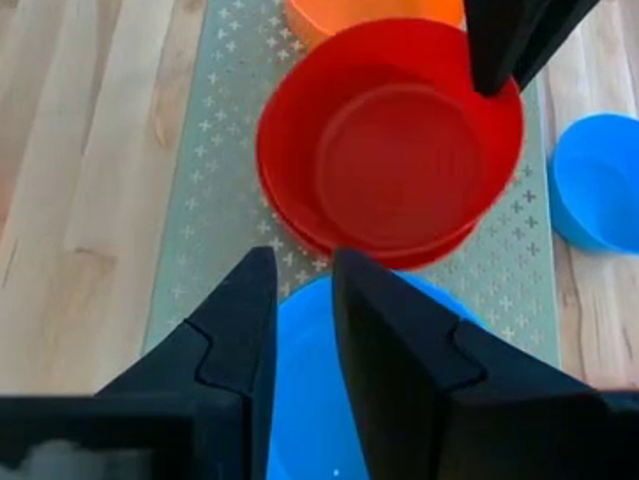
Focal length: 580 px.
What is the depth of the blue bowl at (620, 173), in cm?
47.8
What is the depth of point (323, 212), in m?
0.300
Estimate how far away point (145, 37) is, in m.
0.508
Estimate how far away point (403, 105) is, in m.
0.311
